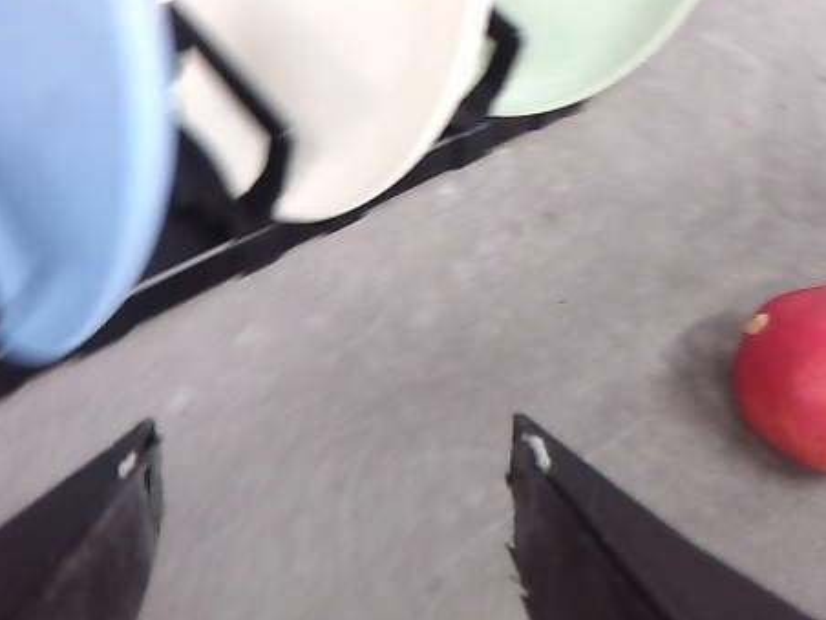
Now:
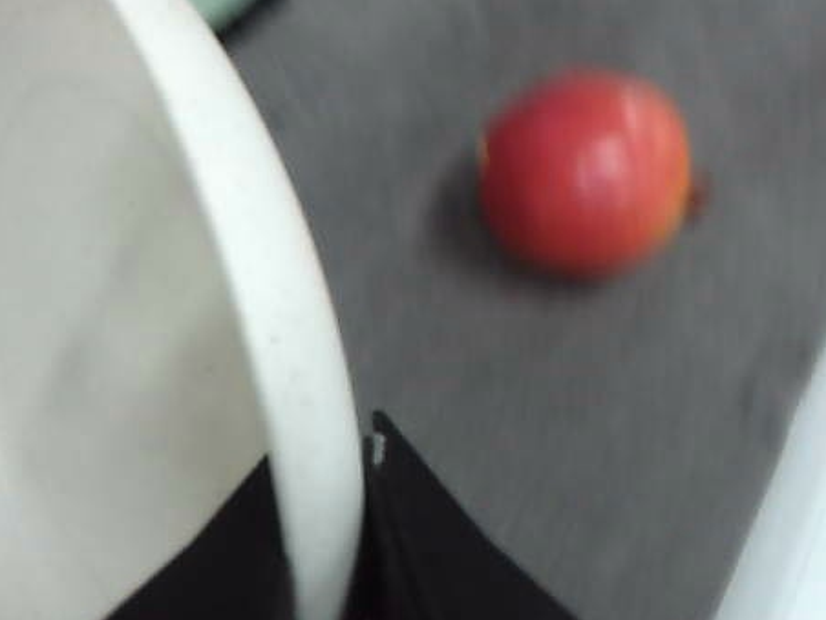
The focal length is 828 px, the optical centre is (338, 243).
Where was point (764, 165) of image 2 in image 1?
out of view
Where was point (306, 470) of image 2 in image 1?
moved
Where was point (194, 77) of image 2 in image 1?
moved
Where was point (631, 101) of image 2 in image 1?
out of view
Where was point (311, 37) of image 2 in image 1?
[599, 157]
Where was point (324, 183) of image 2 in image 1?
[582, 290]
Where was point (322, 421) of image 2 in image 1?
moved
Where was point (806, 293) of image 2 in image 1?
out of view
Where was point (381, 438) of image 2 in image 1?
on the gripper
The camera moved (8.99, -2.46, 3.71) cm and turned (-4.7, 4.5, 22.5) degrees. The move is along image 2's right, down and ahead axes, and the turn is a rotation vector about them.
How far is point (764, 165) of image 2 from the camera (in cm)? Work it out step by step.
Match in image 1: out of view, so can't triangulate
Depth by eye: about 38.1 cm
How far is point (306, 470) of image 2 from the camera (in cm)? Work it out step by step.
Match in image 1: it moved, so can't triangulate
Depth by eye: about 8.8 cm
